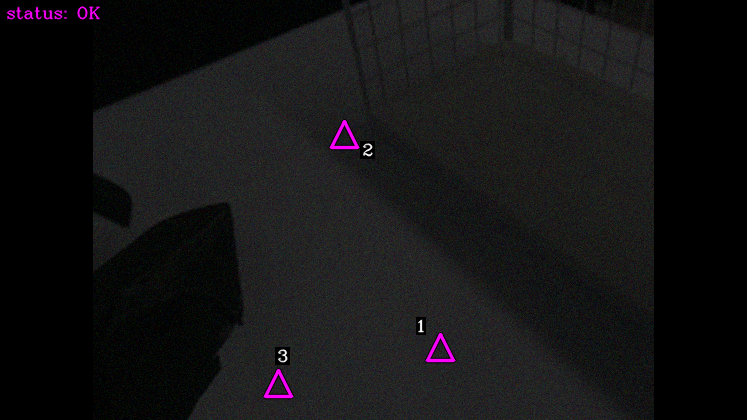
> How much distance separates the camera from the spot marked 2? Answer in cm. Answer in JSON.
{"answer_cm": 40.6}
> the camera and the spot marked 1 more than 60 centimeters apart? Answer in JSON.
{"answer": false}
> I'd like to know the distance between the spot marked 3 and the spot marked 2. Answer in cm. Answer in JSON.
{"answer_cm": 20.1}
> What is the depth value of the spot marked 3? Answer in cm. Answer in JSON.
{"answer_cm": 27.0}
